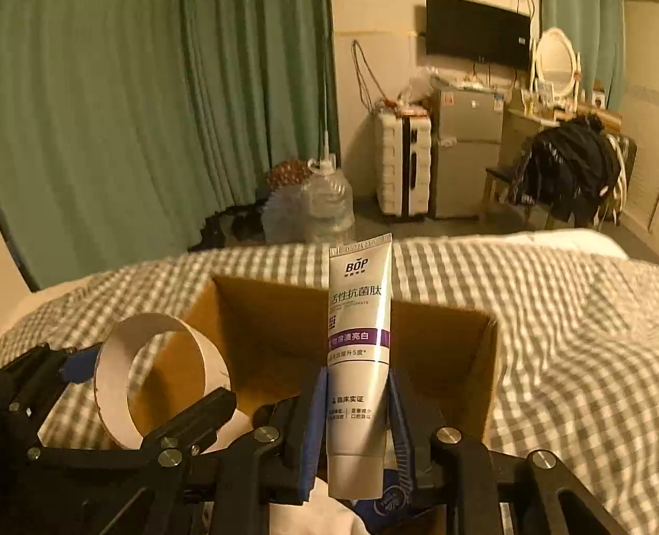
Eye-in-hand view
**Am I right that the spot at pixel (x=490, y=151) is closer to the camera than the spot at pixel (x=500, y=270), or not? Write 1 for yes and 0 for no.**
0

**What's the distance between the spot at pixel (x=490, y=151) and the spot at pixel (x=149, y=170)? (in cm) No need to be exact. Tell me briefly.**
About 182 centimetres apart.

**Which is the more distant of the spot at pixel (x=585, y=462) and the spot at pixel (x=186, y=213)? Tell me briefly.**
the spot at pixel (x=186, y=213)

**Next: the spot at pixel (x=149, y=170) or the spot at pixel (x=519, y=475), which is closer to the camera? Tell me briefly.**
The spot at pixel (x=519, y=475) is the nearer one.

